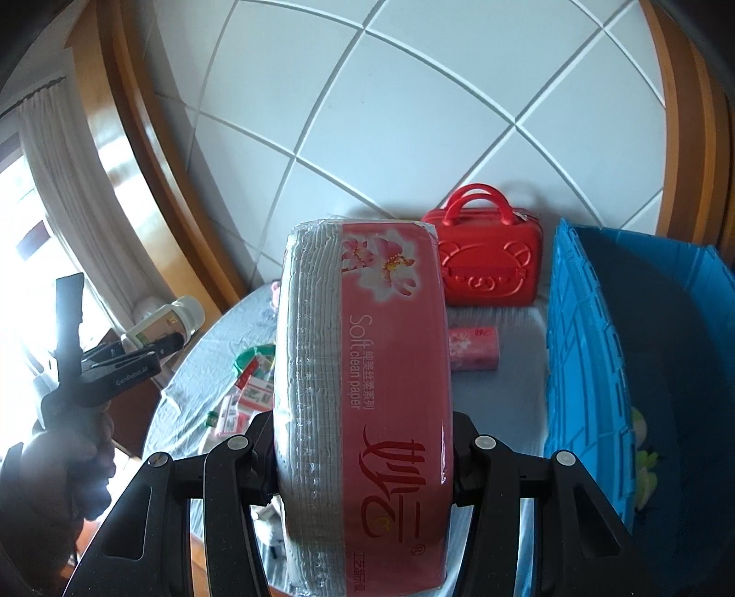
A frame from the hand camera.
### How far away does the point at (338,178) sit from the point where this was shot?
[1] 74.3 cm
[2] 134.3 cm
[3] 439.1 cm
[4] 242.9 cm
[1] 74.3 cm

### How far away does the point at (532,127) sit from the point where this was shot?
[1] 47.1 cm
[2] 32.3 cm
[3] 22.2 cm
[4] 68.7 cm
[1] 47.1 cm

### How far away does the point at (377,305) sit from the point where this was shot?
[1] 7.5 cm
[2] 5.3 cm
[1] 7.5 cm

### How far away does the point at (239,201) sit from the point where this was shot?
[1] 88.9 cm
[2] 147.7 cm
[1] 88.9 cm

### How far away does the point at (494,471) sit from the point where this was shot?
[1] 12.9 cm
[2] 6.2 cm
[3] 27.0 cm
[2] 6.2 cm

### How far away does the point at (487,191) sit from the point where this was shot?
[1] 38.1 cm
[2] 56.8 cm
[2] 56.8 cm

